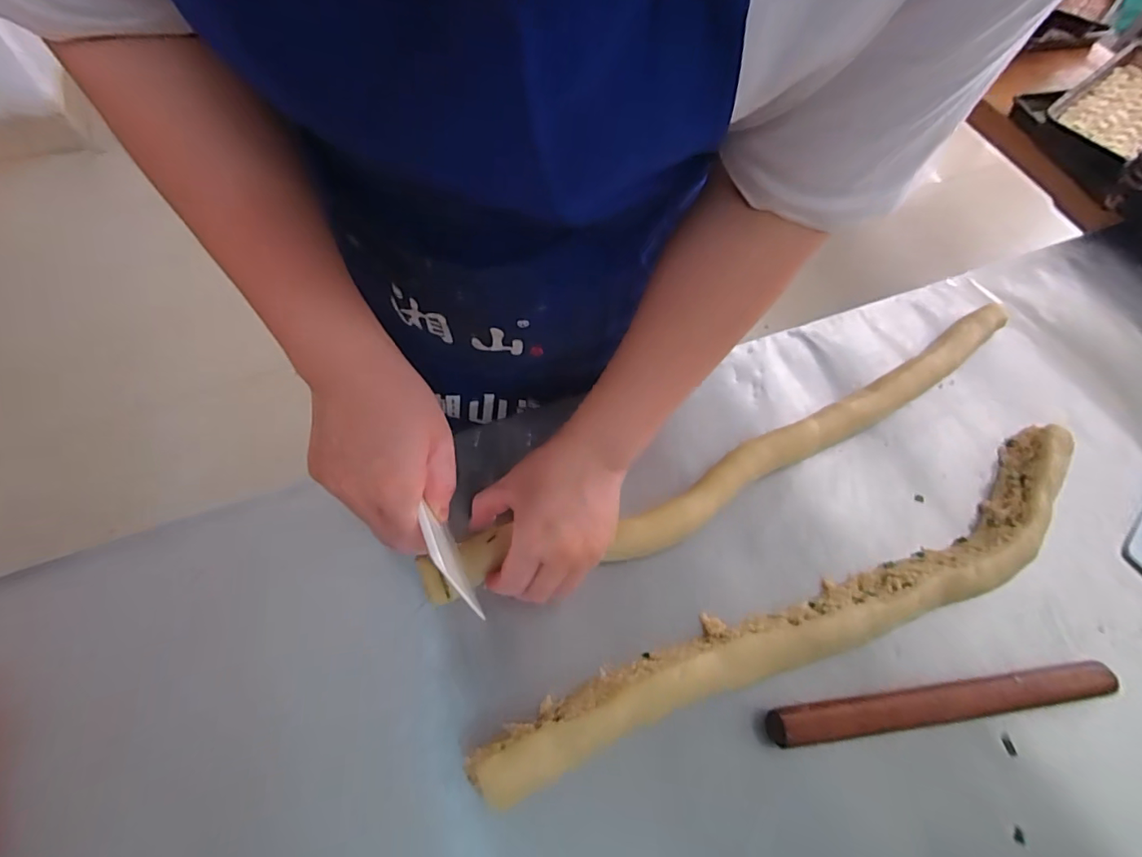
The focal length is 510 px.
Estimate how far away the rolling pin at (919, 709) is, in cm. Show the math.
Opposite edges: (765, 731), (1117, 677)
Actual span ≈ 27.3 cm
Apparent span = √((1117 - 765)² + (731 - 677)²) = 356 px
Distance from the camera = focal length × actual span / apparent span = 510 × 27.3 / 356 = 39.1 cm
